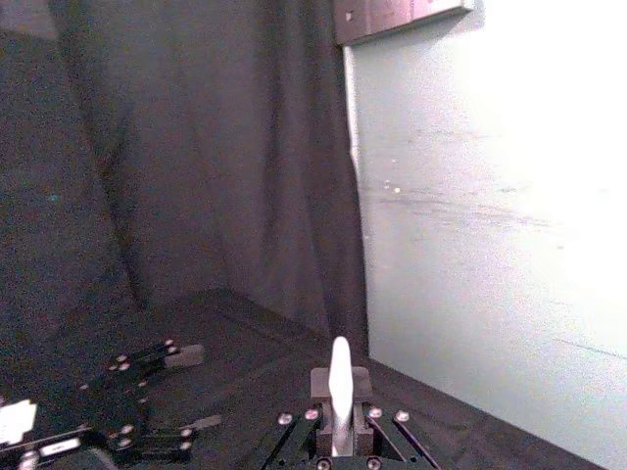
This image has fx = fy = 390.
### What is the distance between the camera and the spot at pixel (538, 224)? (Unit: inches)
The camera sees the spot at pixel (538, 224) at a depth of 24.2 inches.

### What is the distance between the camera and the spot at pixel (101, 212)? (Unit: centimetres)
The camera sees the spot at pixel (101, 212) at a depth of 66.3 centimetres.

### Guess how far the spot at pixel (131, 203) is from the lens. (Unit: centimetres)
The depth of the spot at pixel (131, 203) is 69.6 centimetres.

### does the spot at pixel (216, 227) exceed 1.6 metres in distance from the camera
Nope

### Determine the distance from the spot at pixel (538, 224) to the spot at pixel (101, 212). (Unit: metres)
The spot at pixel (538, 224) and the spot at pixel (101, 212) sit about 0.729 metres from each other.

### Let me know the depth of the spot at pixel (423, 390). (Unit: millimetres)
From the lens, the spot at pixel (423, 390) is about 452 millimetres away.

